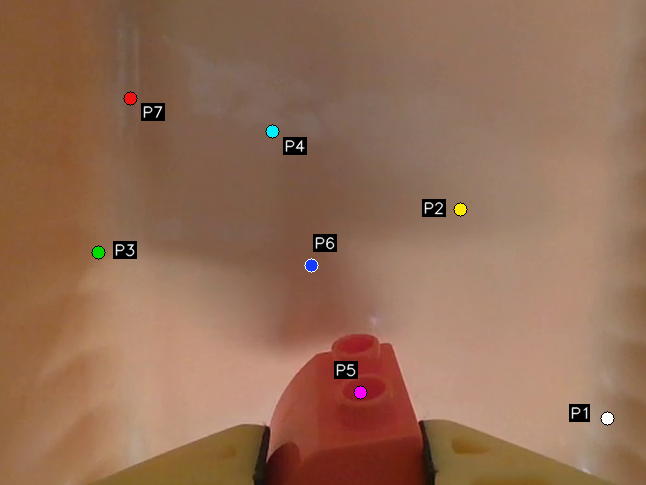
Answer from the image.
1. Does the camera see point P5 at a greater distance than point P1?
no
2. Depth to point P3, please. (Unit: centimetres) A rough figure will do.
12
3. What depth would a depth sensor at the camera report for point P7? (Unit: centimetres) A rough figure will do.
12
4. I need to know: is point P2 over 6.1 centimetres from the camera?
yes
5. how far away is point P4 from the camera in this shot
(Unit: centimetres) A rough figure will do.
13
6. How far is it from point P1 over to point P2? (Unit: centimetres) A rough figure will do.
7
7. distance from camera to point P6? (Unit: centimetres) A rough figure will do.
13
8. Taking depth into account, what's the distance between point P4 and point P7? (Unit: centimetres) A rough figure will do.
3
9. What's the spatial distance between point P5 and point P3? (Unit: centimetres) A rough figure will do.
8
